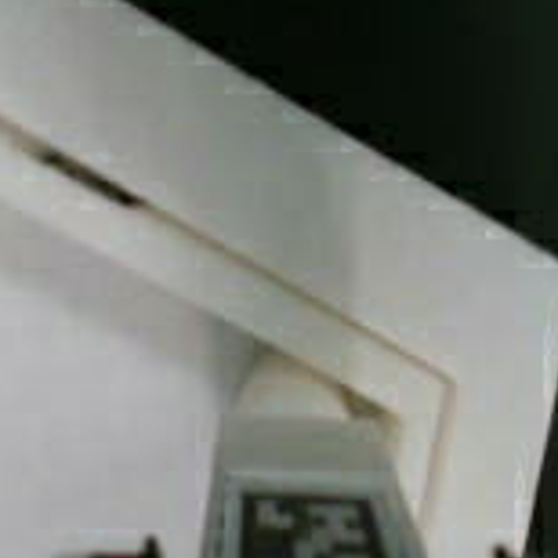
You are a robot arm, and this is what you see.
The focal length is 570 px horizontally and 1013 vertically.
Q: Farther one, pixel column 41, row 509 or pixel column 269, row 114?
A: pixel column 41, row 509
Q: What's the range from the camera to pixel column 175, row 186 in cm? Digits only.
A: 11.5
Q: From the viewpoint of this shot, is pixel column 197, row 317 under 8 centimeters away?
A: No
